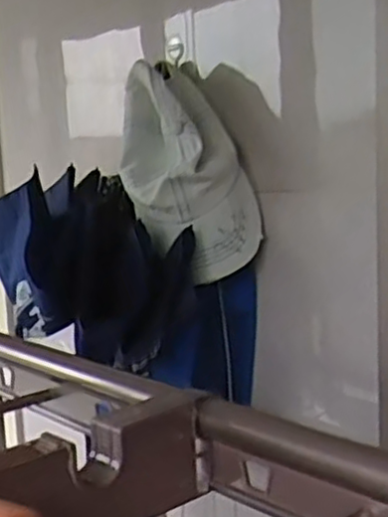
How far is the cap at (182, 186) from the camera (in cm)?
95.8
